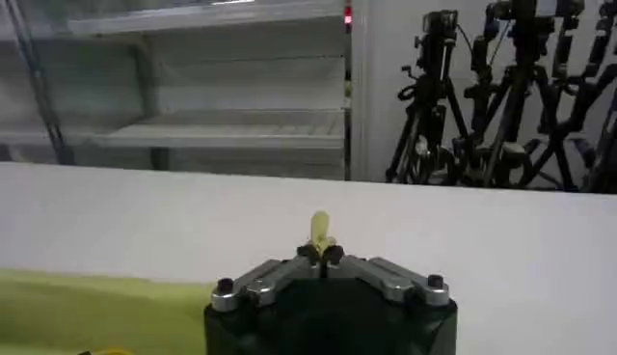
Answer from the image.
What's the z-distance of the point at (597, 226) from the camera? 14.1 inches.
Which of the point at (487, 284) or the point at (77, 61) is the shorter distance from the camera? The point at (487, 284).
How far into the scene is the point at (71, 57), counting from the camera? 42.0 inches.
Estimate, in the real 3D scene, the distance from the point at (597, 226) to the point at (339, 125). 32.1 inches.
